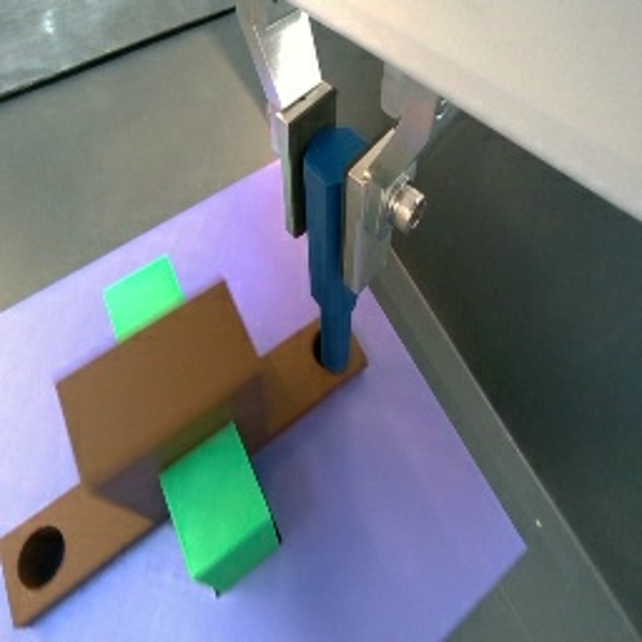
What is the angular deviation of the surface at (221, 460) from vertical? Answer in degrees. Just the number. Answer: 87
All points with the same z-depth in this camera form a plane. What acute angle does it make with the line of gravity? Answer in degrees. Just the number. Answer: 60
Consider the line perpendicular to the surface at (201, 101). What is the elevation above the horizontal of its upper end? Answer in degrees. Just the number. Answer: 90
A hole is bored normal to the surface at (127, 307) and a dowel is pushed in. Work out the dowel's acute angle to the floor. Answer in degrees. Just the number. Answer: 89
